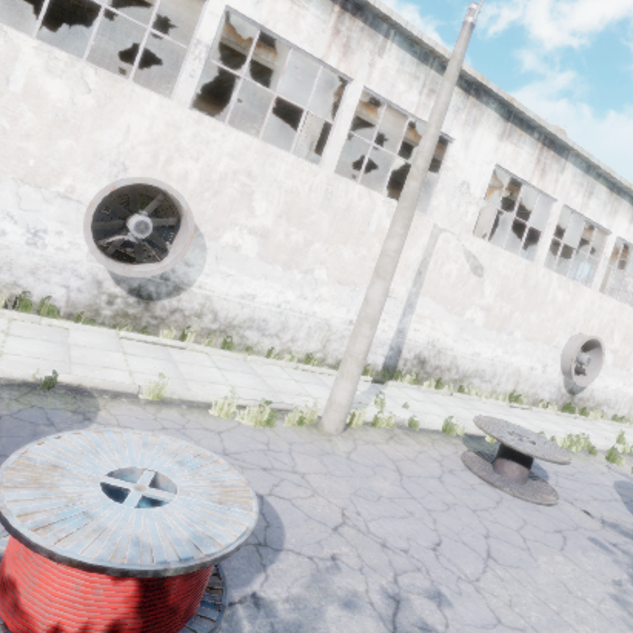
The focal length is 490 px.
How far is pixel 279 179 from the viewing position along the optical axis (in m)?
12.8

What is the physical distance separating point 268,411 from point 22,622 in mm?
5301

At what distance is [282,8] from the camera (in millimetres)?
11505

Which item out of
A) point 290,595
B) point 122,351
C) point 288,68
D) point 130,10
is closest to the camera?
point 290,595

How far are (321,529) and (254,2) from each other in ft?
37.1

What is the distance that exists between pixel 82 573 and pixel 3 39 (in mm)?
10191

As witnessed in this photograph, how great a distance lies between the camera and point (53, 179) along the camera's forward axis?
10716 millimetres

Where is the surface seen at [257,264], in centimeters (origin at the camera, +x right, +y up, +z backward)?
(-148, 147, -1318)

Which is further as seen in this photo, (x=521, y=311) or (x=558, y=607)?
(x=521, y=311)

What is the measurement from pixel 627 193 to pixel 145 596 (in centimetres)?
2247

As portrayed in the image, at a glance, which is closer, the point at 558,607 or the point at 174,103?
the point at 558,607

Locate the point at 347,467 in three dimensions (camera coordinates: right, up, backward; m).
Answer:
(0.57, -2.44, -8.65)

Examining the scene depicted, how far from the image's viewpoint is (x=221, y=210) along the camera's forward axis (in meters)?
12.4

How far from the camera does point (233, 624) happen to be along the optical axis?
15.7 feet

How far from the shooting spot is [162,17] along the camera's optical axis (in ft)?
63.7

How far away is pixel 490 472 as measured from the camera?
1049cm

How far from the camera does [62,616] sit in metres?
3.97

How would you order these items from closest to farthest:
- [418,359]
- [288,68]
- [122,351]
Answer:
1. [122,351]
2. [288,68]
3. [418,359]

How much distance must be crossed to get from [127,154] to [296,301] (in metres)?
5.63

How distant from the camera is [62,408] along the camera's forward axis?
7.63 m

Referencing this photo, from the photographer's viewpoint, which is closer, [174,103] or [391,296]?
[174,103]

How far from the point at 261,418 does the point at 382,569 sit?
143 inches

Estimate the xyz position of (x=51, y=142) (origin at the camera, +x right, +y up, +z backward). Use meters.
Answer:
(-5.44, 3.69, -10.50)
